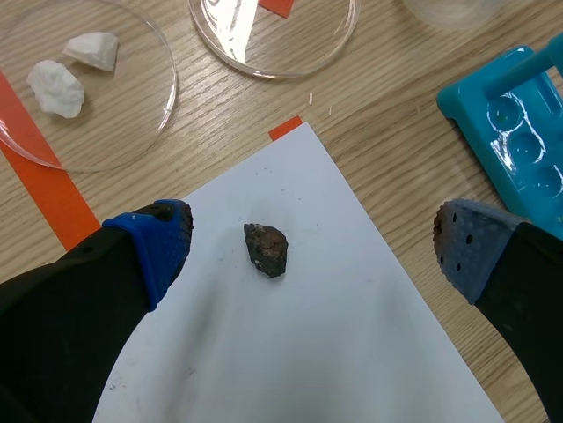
### Find the depth of the paper at (x=334, y=353). Give it in cm.
18

### farther from camera: point (x=179, y=243) or the small dark rock at (x=266, y=249)?
small dark rock at (x=266, y=249)

### Given 10 cm, is point (x=455, y=362) nearer the camera than that? True or false?
False.

### Please report the distance between the lens and point (x=398, y=160). Give it in cm.
19

### What is the distance between the camera and point (x=98, y=106)? Give it in cm.
17

